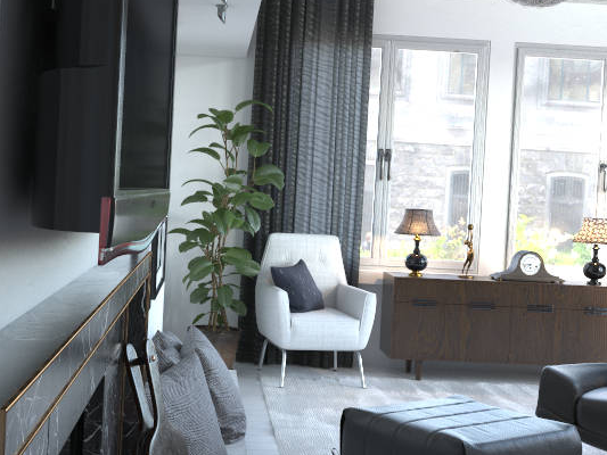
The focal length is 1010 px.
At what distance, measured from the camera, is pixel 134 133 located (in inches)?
46.9

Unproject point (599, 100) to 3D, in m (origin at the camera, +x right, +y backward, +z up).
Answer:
(1.88, -6.50, 0.81)

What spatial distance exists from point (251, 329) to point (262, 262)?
0.49m

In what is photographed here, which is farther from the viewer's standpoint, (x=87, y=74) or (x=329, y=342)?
(x=329, y=342)

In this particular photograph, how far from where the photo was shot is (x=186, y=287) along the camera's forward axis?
20.6 ft

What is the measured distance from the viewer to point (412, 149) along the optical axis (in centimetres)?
641

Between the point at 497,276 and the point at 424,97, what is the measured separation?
1.23m

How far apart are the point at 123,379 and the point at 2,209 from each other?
1.30m

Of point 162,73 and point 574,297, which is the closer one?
point 162,73

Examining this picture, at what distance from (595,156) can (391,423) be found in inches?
150

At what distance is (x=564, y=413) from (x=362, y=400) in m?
1.55

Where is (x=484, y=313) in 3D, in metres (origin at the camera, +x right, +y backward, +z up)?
(1.05, -5.96, -0.50)

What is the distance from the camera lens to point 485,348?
5.97m

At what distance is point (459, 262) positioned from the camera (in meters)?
6.44

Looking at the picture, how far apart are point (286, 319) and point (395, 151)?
1.49m

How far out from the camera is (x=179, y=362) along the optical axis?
3.34 m

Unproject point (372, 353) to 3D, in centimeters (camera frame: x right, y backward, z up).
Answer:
(44, -641, -79)

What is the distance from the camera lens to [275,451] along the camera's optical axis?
165 inches

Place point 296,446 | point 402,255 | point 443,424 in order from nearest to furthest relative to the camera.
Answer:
point 443,424 < point 296,446 < point 402,255

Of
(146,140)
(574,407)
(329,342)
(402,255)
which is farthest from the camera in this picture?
(402,255)

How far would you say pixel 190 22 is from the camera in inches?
195

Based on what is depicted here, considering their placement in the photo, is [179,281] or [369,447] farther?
[179,281]

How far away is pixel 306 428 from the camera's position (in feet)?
15.0
